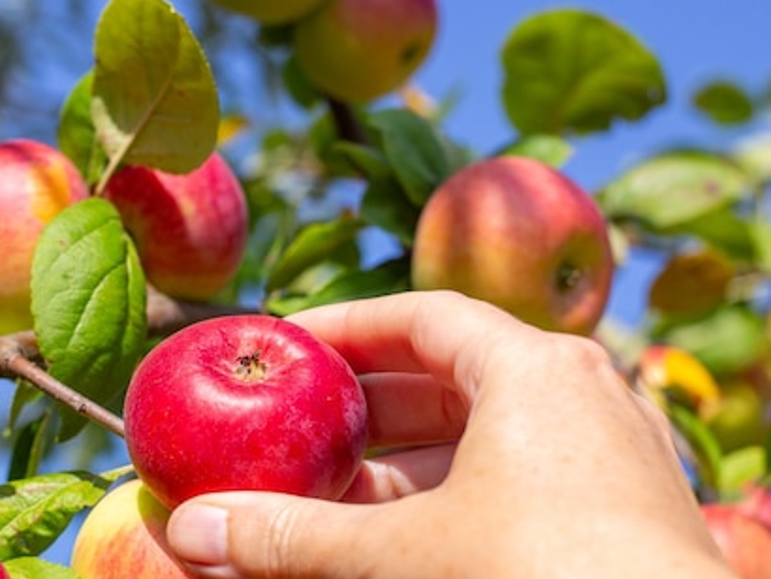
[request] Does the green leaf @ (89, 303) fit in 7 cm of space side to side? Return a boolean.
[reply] true
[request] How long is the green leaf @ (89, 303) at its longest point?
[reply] roughly 7.1 cm
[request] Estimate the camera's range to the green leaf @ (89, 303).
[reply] roughly 65.2 cm
